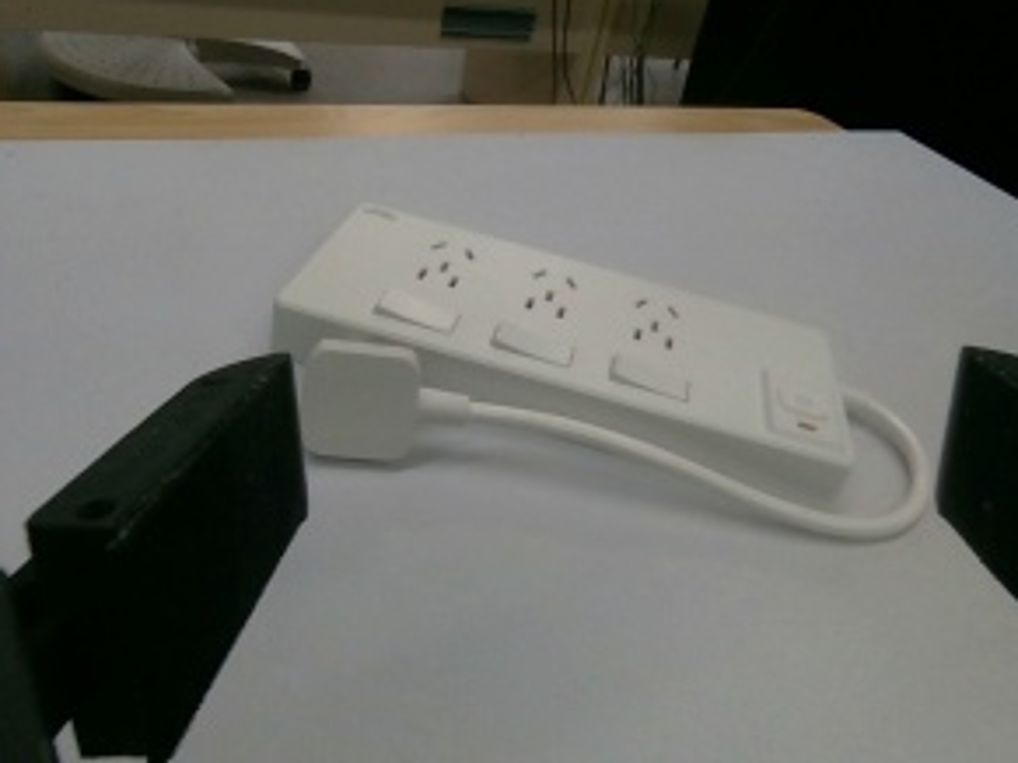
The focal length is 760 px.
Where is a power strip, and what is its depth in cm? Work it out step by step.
Location: (540, 334)
Opposite edges: (303, 273), (848, 427)
Apparent size = sqrt((848 - 303)^2 + (427 - 273)^2) = 566 px
Physical size ≈ 20.9 cm
Distance from the camera = focal length * physical size / apparent size = 760 * 20.9 / 566 = 28.1 cm
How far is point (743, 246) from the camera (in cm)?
43.5
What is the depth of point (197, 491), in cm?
7.3
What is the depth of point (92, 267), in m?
0.30
